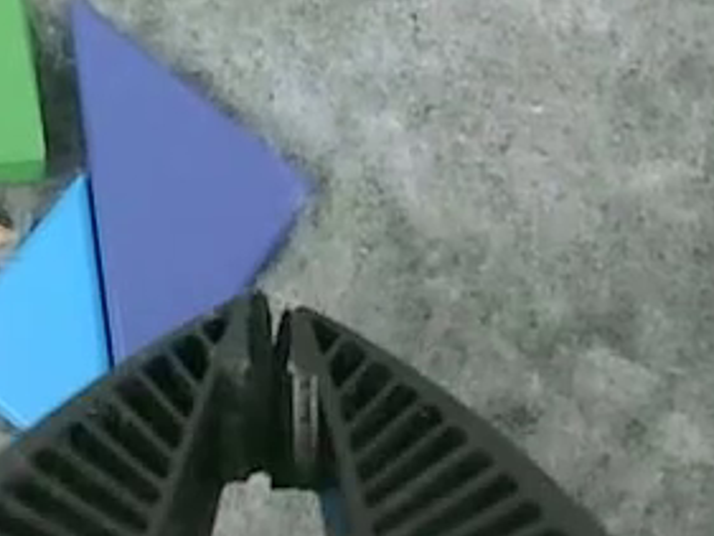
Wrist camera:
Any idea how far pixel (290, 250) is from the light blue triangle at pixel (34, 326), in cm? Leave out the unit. 4.1
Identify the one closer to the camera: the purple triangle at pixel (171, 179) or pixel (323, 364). pixel (323, 364)
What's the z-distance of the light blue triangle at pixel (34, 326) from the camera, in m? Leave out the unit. 0.166
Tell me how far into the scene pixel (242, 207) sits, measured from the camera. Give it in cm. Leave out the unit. 17.4
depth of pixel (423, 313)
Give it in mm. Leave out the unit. 183
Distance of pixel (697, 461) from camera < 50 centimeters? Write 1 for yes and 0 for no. 1
